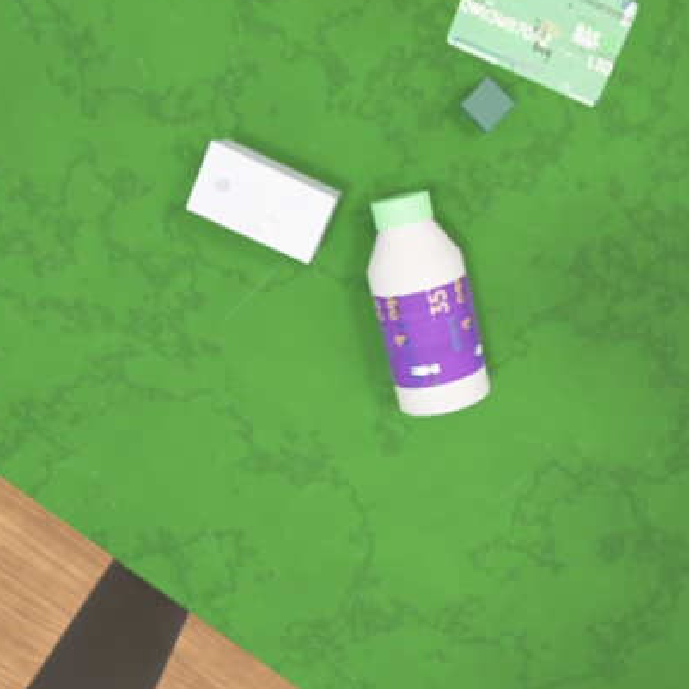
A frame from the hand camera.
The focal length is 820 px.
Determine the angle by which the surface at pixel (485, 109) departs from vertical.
90°
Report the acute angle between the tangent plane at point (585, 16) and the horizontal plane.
0°
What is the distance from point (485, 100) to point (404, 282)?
10.2cm
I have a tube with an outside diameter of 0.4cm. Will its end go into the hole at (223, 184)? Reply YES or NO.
YES
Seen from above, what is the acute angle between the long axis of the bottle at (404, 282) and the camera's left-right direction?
76°
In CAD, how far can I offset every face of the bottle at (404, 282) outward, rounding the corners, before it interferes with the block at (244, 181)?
1.8cm
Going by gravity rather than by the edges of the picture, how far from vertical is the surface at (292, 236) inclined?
90°
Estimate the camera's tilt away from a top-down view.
15°
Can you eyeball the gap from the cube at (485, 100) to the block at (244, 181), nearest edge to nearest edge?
7.7cm
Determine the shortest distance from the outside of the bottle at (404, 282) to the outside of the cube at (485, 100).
4.2cm
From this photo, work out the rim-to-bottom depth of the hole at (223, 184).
0.4cm
